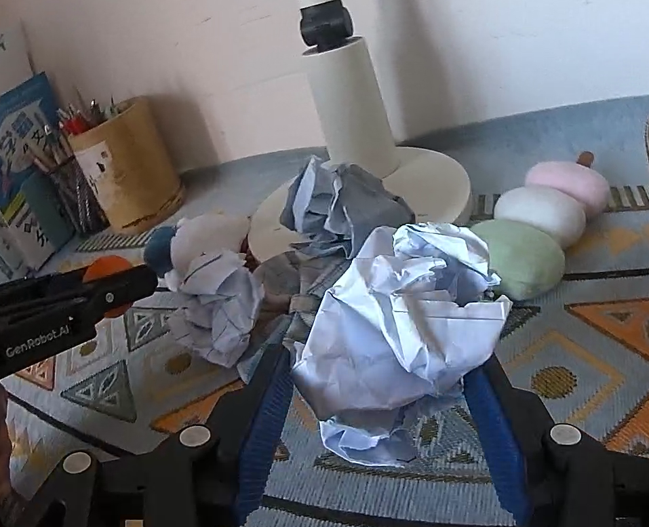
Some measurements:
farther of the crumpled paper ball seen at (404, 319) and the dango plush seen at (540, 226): the dango plush
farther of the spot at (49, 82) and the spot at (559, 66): the spot at (49, 82)
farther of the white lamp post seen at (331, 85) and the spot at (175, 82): the spot at (175, 82)
